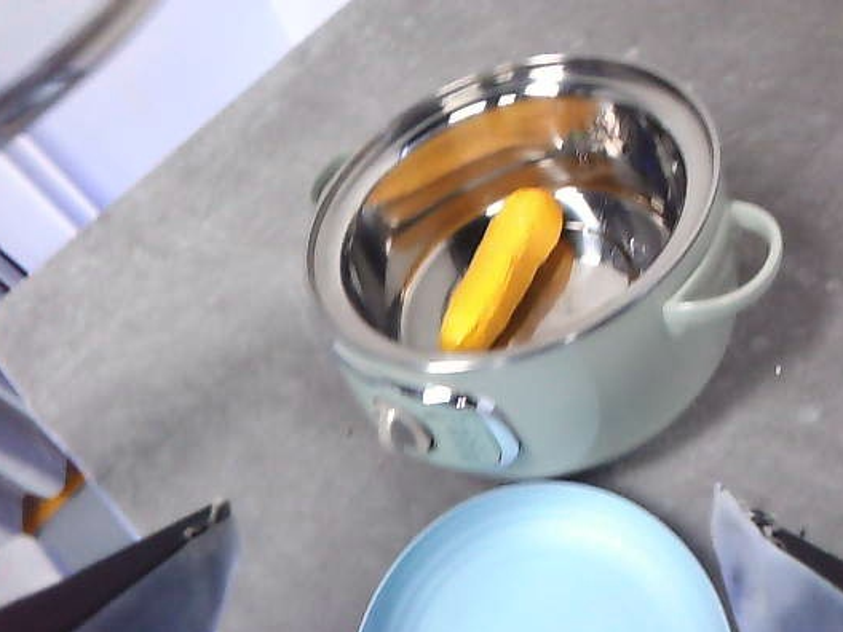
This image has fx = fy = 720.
Straight-line range from the fingertips to the light-blue plate at (548,602): 287 millimeters.
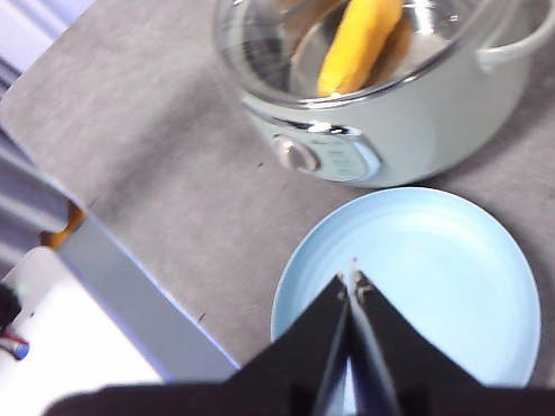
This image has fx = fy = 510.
Straight-line range from the fingertips to the light-blue plate at (440,257): 277 millimeters.
